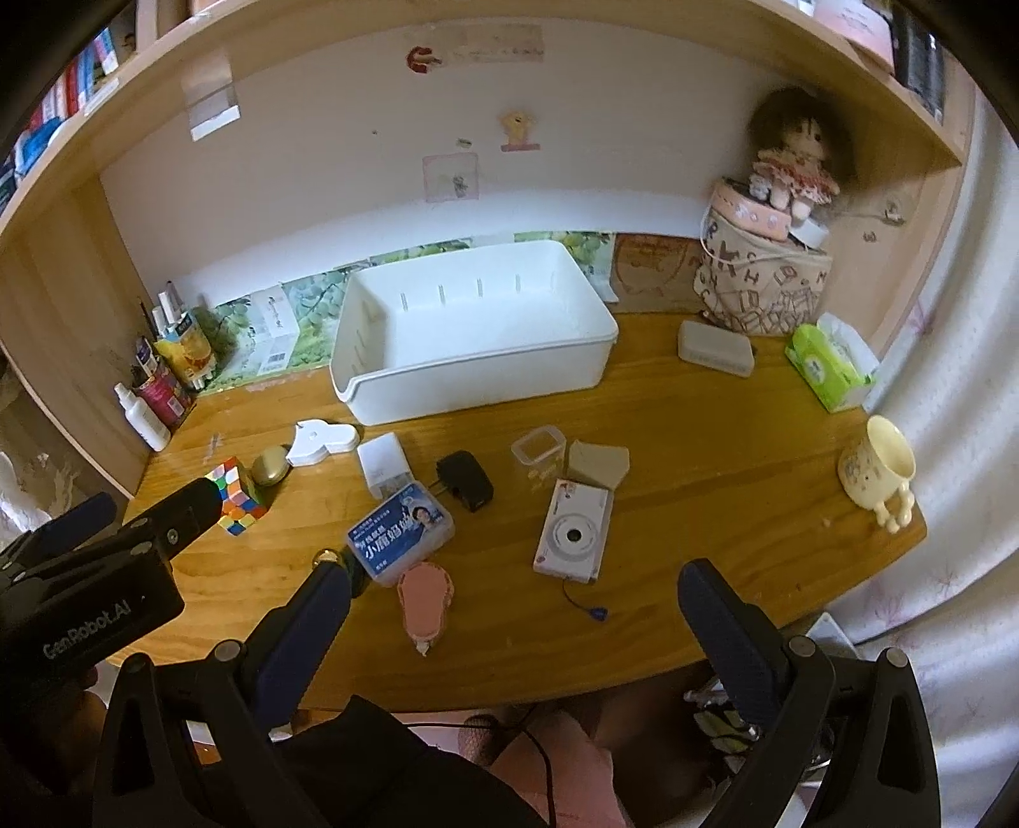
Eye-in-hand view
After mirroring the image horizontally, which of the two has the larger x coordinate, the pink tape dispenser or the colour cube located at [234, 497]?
the colour cube
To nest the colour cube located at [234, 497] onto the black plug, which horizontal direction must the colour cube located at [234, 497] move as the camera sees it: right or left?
right
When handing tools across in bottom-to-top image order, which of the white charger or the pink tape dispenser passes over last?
the white charger
